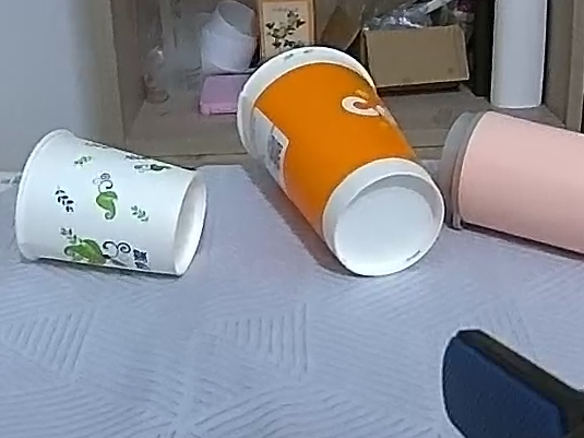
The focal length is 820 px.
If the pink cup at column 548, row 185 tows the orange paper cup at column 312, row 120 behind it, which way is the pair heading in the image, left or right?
right
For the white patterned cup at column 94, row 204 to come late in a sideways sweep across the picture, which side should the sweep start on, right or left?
right
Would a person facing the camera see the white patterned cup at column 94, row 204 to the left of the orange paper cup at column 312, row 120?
no
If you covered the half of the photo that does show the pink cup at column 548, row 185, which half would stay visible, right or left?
left
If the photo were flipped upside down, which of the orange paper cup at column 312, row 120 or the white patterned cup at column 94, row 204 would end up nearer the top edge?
the white patterned cup
